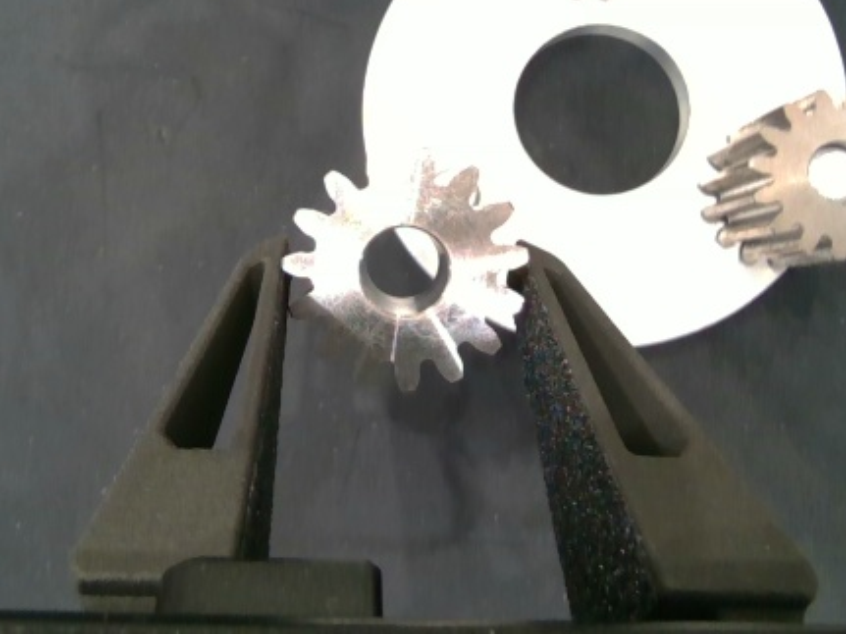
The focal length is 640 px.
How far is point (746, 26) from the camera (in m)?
0.19
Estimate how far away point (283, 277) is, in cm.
10.7
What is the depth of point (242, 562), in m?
0.06
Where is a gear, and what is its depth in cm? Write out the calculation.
Pixel: (417, 328)
Edge pixels: (336, 208), (514, 331)
Apparent size = sqrt((514 - 336)^2 + (331 - 208)^2) = 216 px
True size ≈ 3.7 cm
Depth = focal length * true size / apparent size = 640 * 3.7 / 216 = 11.0 cm
